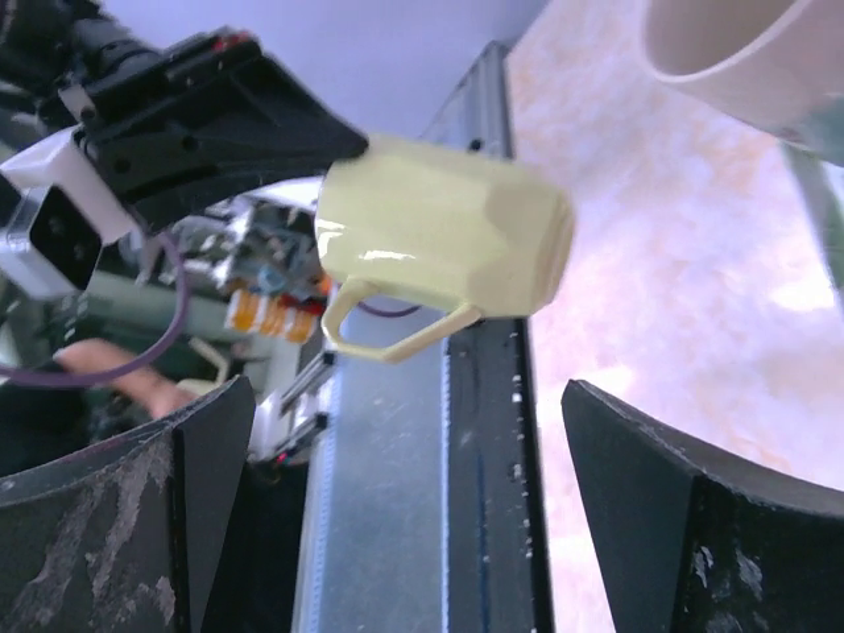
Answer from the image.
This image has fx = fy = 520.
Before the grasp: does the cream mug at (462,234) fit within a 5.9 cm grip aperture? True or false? false
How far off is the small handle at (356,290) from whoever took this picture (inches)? 10.2 in
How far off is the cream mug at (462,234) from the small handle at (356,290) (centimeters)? 6.3 cm
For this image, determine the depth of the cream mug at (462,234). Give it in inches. 9.1 in
